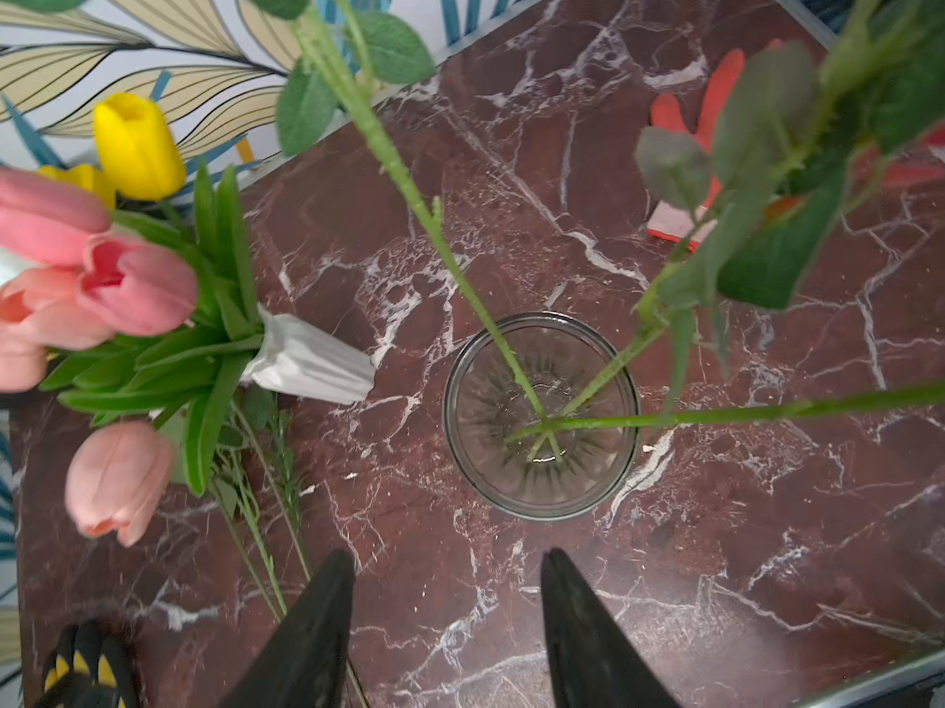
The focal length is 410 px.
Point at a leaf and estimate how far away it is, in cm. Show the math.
Position in the image: (402, 62)
Endpoints: (369, 53), (419, 37)
Span in the image = √((419 - 369)² + (53 - 37)²) = 52 px
Real span ≈ 1.9 cm
Depth = focal length × real span / span in the image = 410 × 1.9 / 52 = 15.0 cm
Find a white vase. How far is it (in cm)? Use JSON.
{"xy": [304, 362], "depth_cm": 33.5}
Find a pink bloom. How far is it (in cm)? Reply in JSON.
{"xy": [117, 477], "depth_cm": 16.6}
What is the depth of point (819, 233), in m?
0.09
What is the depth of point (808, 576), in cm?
33.5
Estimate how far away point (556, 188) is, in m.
0.47
